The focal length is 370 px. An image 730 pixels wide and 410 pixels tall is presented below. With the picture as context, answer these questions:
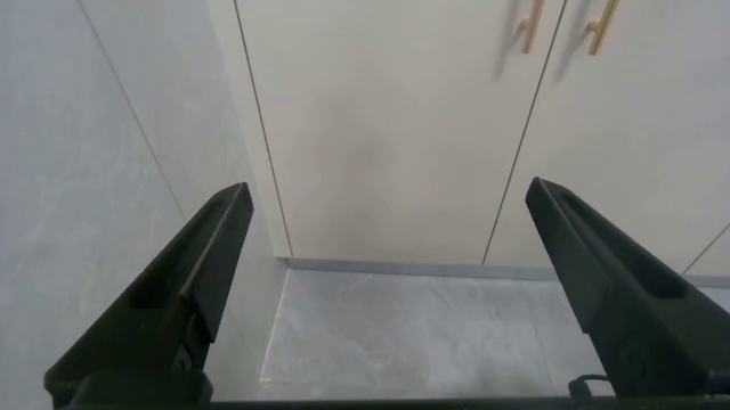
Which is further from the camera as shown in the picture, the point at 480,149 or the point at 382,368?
the point at 382,368

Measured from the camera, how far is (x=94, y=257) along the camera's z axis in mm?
263

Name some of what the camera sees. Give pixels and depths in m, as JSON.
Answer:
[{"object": "floor", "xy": [435, 330], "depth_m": 0.739}]

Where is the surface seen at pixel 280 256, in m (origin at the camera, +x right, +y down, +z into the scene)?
(-0.154, 0.087, 0.715)

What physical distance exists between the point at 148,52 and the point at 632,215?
0.740 meters

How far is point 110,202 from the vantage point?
0.274m

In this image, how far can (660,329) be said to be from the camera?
7.2 cm

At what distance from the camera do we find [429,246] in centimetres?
68.7

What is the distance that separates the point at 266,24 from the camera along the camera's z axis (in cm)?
43.3

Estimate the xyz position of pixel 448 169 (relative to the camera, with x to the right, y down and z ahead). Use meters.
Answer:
(0.134, -0.064, 0.567)

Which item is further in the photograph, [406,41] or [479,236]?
[479,236]

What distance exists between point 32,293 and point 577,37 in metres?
0.561

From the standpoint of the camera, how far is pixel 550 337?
72.8 centimetres

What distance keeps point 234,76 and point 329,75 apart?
120 mm

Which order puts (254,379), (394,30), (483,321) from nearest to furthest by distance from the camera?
(394,30), (254,379), (483,321)

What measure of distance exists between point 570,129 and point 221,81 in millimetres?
466

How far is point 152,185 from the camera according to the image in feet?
1.045

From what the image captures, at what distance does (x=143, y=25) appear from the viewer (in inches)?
11.54
